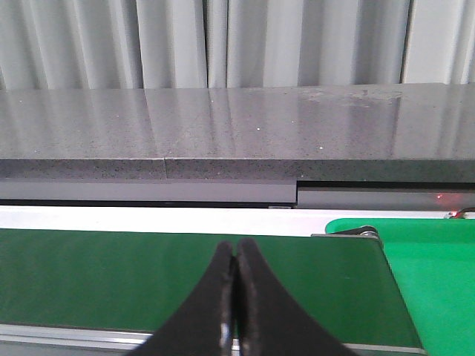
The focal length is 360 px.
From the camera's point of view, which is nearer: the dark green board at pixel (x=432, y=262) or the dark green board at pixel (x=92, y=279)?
the dark green board at pixel (x=92, y=279)
